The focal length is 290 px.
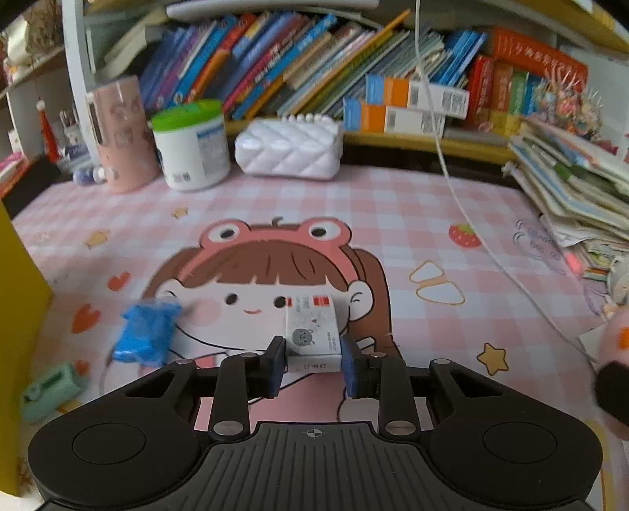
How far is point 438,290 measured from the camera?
217mm

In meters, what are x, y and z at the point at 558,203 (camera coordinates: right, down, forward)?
(0.233, -0.065, 0.206)

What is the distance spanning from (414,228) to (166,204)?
284 millimetres

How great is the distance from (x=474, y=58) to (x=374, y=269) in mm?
386

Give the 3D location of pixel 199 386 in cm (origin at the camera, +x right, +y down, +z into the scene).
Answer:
(-4.0, 3.9, 8.9)

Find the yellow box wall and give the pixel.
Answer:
(20,315)

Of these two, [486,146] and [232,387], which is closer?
[232,387]

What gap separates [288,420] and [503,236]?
277mm

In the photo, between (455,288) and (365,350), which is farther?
(455,288)

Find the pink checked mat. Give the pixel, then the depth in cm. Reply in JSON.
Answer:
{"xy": [393, 220], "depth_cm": 28.4}

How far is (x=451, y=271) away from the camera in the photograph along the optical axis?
0.232 meters

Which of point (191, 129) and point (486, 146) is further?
point (486, 146)

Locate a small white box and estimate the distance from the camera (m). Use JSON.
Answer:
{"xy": [313, 332], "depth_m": 0.158}

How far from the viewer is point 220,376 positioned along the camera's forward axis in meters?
0.085

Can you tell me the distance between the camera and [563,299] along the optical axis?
0.202 meters

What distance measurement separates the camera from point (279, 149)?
1.016 ft

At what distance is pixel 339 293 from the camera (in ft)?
0.708

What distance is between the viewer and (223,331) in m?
0.191

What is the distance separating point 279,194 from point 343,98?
0.204 m

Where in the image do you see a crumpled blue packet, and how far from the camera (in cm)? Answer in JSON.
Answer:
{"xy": [146, 334], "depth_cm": 16.3}

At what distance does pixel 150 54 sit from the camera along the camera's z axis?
1.138 ft
